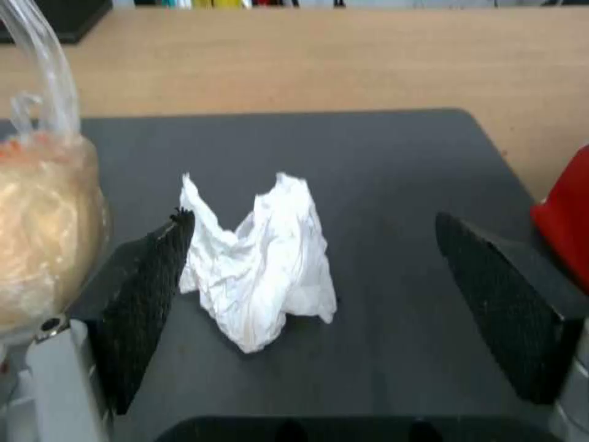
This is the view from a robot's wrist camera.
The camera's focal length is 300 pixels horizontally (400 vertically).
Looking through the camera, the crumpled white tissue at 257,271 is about 5.9 inches away.
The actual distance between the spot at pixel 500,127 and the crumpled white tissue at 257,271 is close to 11.1 inches.
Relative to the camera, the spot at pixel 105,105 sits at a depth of 11.0 inches.
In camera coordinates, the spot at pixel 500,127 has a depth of 11.6 inches.
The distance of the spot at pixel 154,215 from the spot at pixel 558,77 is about 18.7 inches.
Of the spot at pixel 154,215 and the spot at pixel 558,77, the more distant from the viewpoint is the spot at pixel 558,77.
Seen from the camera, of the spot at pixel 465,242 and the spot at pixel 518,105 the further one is the spot at pixel 518,105.
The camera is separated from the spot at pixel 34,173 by 5.8 inches.
